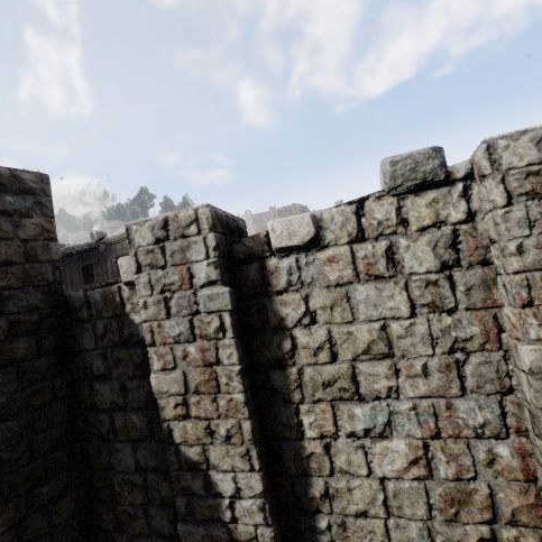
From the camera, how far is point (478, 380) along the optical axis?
12.9 ft

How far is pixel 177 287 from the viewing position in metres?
4.57

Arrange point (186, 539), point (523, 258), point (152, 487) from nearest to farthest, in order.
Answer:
1. point (523, 258)
2. point (186, 539)
3. point (152, 487)

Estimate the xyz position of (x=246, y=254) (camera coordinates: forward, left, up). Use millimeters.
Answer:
(4734, 328, 211)

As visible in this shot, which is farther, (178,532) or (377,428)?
(178,532)

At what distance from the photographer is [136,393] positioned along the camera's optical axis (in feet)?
17.1

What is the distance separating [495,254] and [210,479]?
4248mm

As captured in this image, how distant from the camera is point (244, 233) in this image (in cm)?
548

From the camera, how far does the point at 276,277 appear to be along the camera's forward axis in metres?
4.61

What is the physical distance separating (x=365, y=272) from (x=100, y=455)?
487cm

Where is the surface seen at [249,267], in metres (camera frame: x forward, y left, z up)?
(4.72, 0.28, 0.03)

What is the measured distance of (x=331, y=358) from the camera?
4.39 m

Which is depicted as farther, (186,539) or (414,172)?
(186,539)

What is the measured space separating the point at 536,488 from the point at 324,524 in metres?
2.41

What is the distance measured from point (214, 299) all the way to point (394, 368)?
229 centimetres

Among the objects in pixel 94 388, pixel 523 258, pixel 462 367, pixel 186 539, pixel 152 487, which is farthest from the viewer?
pixel 94 388

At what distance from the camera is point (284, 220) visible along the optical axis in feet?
14.8

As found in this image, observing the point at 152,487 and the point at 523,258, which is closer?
the point at 523,258

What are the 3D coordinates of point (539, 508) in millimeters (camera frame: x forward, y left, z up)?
(3740, -2854, -2539)

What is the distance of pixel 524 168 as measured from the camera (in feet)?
11.6

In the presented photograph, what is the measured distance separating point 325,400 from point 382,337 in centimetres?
105

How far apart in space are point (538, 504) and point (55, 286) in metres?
6.95

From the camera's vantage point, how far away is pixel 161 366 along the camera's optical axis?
4630 millimetres
